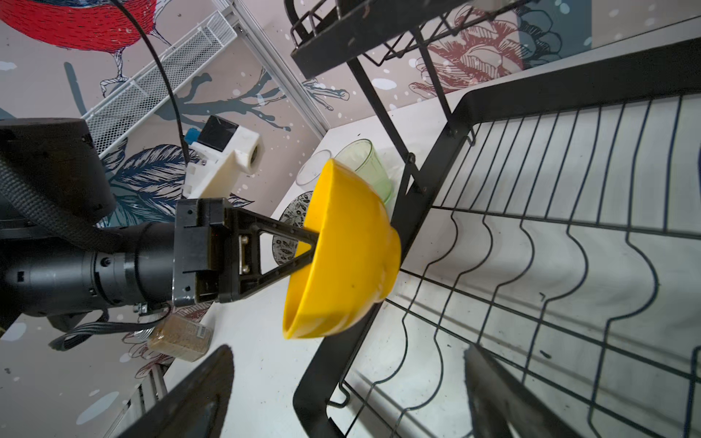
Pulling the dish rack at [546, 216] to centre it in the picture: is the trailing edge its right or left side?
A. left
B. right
B. right

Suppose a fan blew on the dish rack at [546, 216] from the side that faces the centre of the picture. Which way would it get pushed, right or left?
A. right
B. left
A. right

